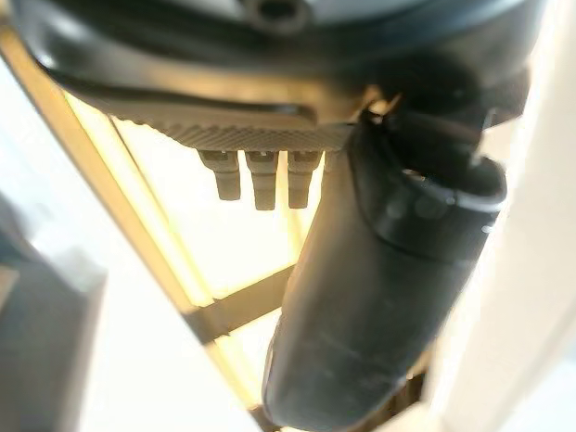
Input: From where this photo was taken, how far away is the surface at (378, 387)? A rough figure will do. Don't use digits.
Output: seven centimetres
Input: How far off is the surface at (376, 210) from whoever took this picture? A rough figure will do. Don't use digits.
Output: five centimetres
Input: What's the depth of the surface at (143, 15) in this frame? A rough figure will do. Don't use digits.
Output: four centimetres
Input: Let me check the distance from the surface at (432, 336) to the surface at (143, 15). A rough figure will do. Don't use digits.
Output: eight centimetres
Input: Say whether the surface at (479, 161) is located less than 7.3 centimetres from the camera that shot this.
Output: yes
